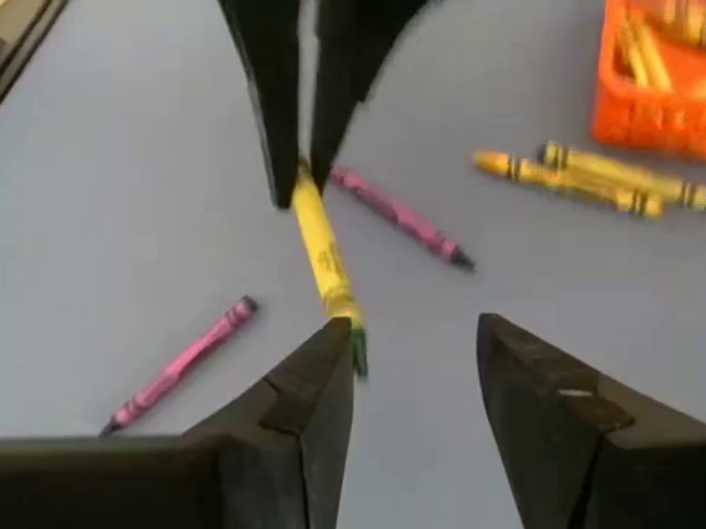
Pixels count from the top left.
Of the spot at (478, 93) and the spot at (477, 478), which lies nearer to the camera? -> the spot at (477, 478)
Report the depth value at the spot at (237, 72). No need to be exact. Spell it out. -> twenty-nine centimetres
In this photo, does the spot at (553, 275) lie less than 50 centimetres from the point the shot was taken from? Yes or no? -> yes
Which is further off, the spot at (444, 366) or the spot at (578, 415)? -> the spot at (444, 366)
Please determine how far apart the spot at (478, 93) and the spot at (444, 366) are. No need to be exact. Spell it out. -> fifteen centimetres
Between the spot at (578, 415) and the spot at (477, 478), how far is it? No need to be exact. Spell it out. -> fifteen centimetres
